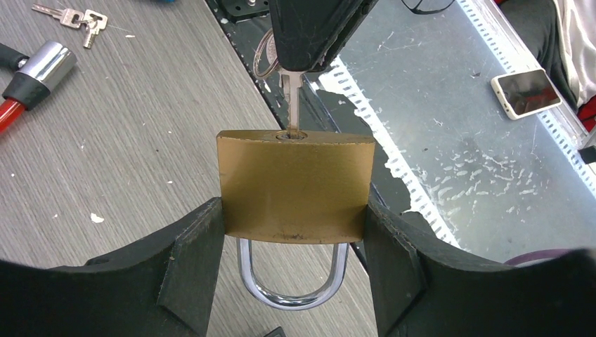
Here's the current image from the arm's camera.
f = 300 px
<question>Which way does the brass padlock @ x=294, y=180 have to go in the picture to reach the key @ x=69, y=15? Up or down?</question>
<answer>Up</answer>
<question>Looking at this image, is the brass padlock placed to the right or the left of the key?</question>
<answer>Right</answer>
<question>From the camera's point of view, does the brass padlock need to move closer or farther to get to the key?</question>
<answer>Farther</answer>
